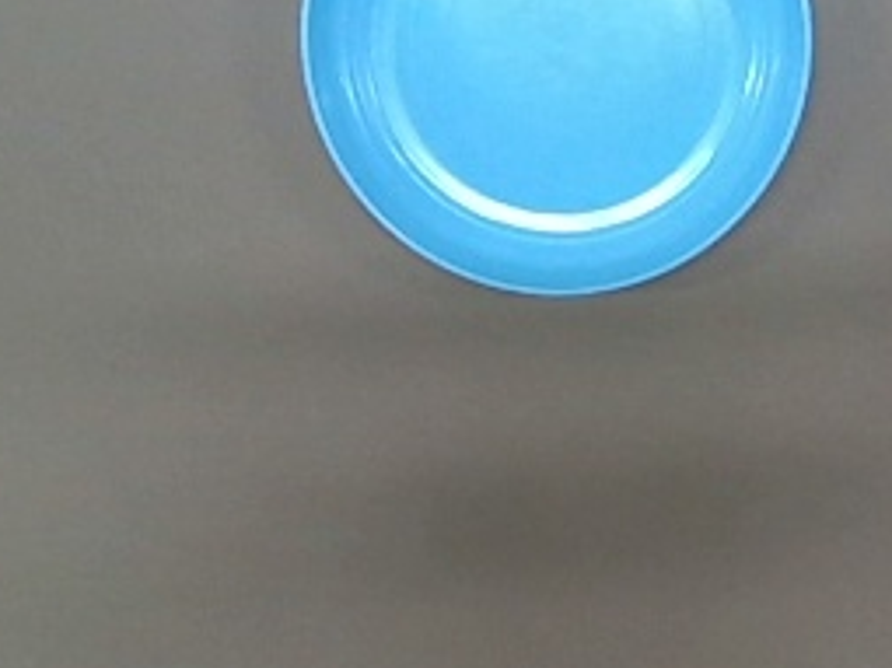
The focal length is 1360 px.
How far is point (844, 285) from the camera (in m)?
0.571
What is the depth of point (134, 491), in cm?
58.4
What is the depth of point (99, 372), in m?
0.573
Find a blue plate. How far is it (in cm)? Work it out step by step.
Position in the image: (554, 12)
Opposite edges: (302, 36), (809, 36)
Apparent span = 809 − 302 = 507 px
Actual span ≈ 19.7 cm
Depth = focal length × actual span ÷ apparent span = 1360 × 19.7 ÷ 507 = 52.8 cm
